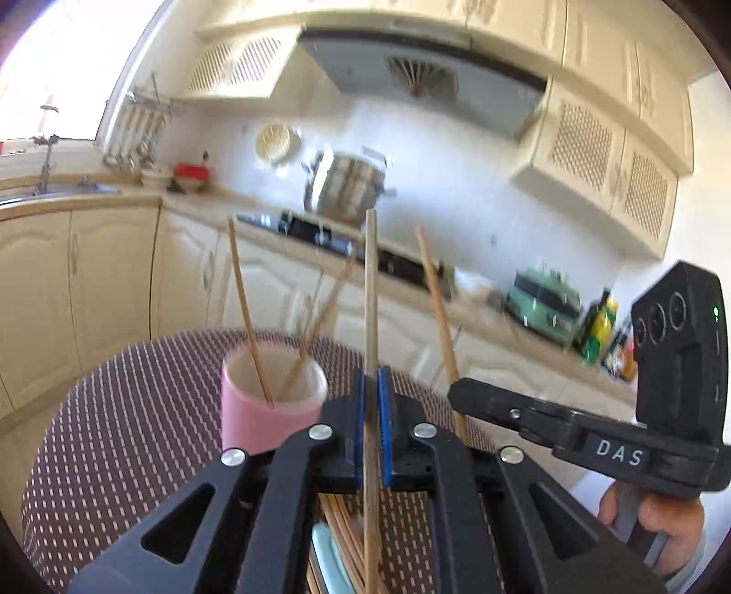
range to the spot at pixel <410, 471>:
7 centimeters.
the spot at pixel <415, 217> camera depth:
124 centimeters.
the spot at pixel <352, 160> distance from lens:
90 centimeters.
the spot at pixel <442, 179> z distance from camera:
117 centimeters.
closer to camera (the spot at pixel <589, 256> vs the spot at pixel <163, 220>):
The spot at pixel <163, 220>.
the spot at pixel <203, 414> distance from viewpoint:
25 centimeters.
